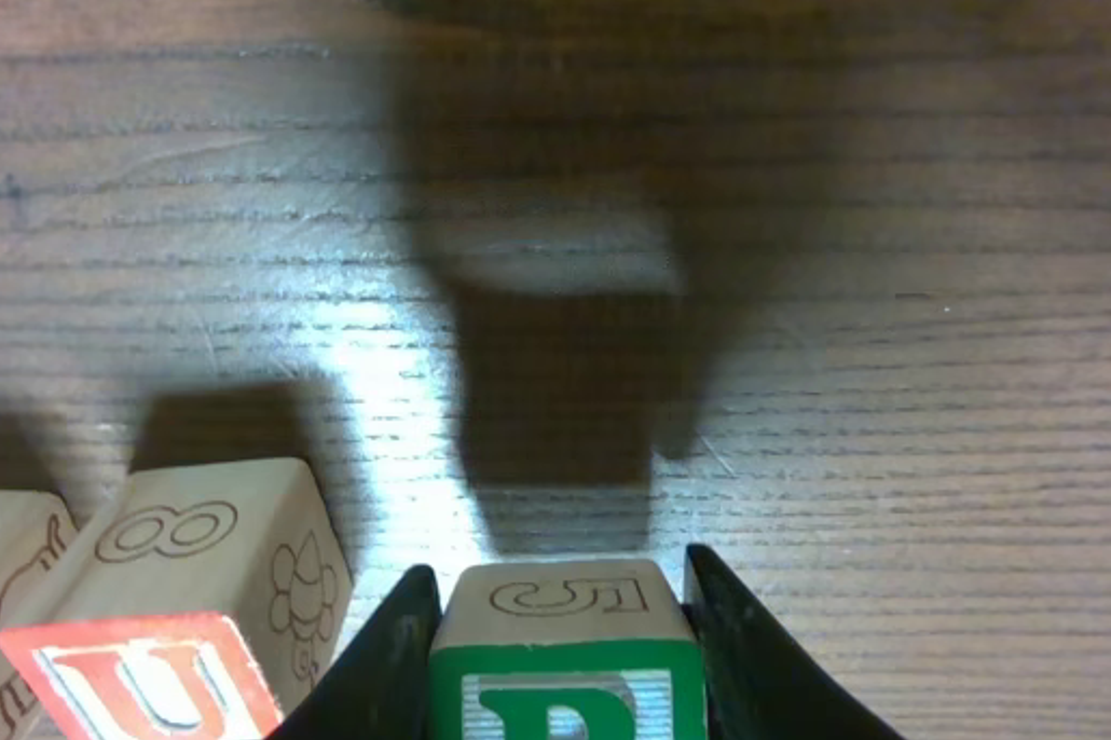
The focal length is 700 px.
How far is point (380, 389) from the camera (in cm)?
10.1
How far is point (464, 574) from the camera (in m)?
0.092
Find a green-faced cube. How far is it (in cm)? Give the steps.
Location: (566, 659)
Edge pixels: (432, 656), (700, 656)
Span in pixels = 700 - 432 = 268 px
Actual span ≈ 2.9 cm
Distance from the camera = focal length * actual span / span in pixels = 700 * 2.9 / 268 = 7.6 cm
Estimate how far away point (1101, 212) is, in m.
0.087
